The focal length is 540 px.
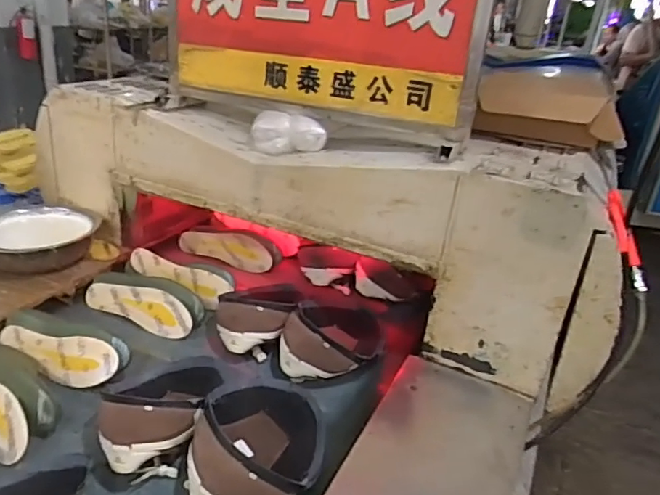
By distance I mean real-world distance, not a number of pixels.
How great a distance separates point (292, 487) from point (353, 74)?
0.738 m

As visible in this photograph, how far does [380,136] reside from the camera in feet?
3.530

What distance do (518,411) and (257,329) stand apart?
18.68 inches

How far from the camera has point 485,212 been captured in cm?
91.8

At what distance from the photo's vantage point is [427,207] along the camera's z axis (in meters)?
0.966

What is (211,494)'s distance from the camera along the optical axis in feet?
2.268

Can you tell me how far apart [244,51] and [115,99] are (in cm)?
30.9

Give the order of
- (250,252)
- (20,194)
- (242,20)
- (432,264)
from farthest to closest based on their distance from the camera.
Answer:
(20,194) → (250,252) → (242,20) → (432,264)

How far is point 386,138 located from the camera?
42.26 inches

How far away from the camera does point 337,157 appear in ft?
3.540

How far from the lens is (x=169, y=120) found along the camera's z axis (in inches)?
44.38

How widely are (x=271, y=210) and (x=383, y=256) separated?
0.250m

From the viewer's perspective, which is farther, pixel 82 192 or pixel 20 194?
pixel 20 194

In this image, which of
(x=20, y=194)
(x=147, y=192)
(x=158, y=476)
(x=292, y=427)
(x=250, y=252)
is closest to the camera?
(x=158, y=476)

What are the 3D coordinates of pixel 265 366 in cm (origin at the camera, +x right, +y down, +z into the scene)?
(-12.6, 23.1, 104.1)

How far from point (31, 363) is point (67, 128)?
589 millimetres

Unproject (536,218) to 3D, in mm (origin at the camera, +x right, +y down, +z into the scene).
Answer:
(325, -47, 878)

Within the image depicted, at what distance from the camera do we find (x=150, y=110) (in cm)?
114.6

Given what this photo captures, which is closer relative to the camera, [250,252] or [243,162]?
[243,162]

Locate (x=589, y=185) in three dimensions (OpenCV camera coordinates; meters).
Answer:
(0.439, -0.105, 0.945)

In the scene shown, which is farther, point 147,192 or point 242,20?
point 147,192

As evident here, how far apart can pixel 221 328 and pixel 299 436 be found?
26.4cm

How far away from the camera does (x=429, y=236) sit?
38.55 inches
